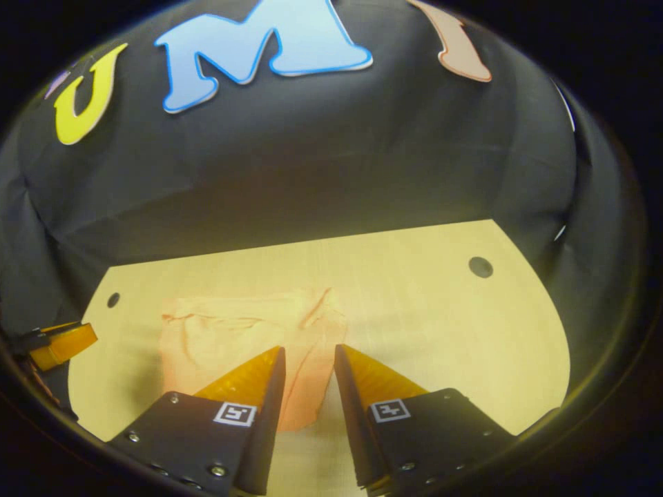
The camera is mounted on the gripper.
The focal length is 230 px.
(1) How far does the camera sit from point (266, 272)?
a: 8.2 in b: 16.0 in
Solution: b
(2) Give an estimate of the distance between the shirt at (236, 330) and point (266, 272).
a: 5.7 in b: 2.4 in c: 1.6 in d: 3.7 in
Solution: a
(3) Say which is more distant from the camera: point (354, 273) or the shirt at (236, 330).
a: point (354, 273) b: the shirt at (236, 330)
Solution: a
